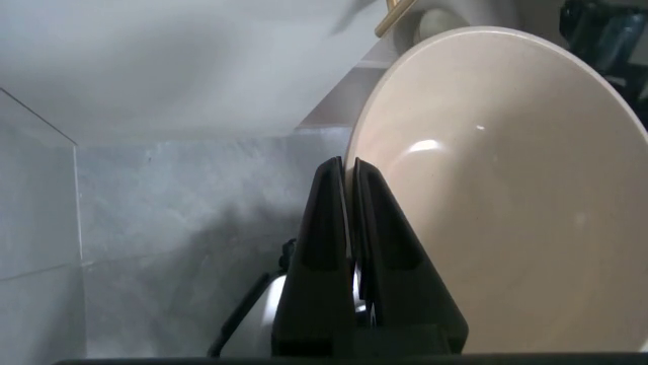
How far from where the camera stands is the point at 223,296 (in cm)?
77.7

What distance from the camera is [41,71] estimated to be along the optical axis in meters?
0.313

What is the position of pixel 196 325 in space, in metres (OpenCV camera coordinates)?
(-0.289, 0.318, 0.757)

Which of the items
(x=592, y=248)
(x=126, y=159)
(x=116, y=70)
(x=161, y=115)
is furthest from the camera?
(x=126, y=159)

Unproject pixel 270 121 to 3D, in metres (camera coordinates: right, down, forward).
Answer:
(-0.095, -0.121, 0.609)

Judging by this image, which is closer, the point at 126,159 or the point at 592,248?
the point at 592,248

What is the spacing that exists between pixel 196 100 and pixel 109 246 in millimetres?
428

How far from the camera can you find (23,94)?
0.352 m

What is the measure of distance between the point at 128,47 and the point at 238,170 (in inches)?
20.02

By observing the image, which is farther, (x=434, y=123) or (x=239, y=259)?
(x=239, y=259)

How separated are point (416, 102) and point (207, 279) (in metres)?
0.720

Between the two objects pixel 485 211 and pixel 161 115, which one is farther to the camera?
pixel 161 115

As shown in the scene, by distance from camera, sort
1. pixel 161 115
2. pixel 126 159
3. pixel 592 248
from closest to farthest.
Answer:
pixel 592 248 → pixel 161 115 → pixel 126 159

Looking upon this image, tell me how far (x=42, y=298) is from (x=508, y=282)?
650 mm

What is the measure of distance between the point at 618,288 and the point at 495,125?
9.3cm

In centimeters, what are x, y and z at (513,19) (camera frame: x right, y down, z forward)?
(36.0, -31.5, 61.7)

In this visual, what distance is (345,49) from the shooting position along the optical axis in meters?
0.375

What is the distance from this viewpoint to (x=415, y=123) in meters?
0.175

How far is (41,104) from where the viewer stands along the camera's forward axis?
0.384 metres

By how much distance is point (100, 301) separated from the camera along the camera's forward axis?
681 mm

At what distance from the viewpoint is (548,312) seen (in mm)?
157

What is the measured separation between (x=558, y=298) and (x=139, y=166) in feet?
2.475

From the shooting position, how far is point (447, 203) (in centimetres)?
18.5
